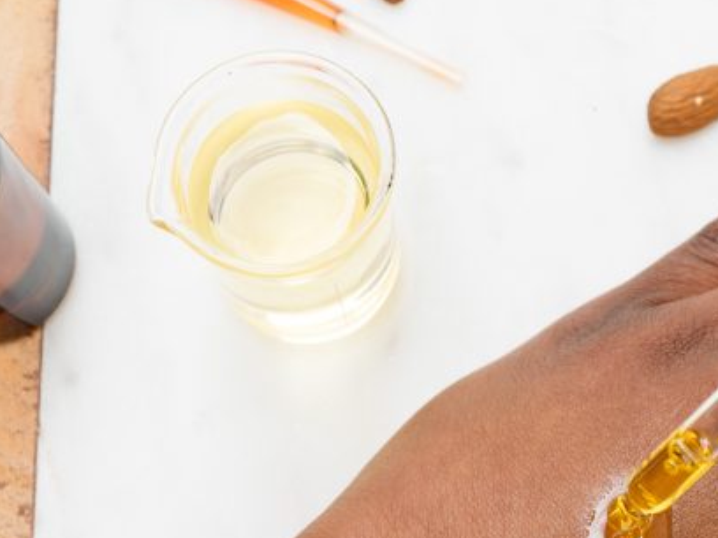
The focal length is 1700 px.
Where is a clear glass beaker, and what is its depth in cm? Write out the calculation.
Pixel: (282, 190)
Endpoints: (227, 64), (344, 333)
Span in the image = √((344 − 227)² + (333 − 64)²) = 293 px
Real span ≈ 6.1 cm
Distance from the camera = focal length × real span / span in the image = 1700 × 6.1 / 293 = 35.4 cm
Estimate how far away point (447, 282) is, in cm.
36.1
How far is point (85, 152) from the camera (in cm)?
36.3
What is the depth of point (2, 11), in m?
0.367
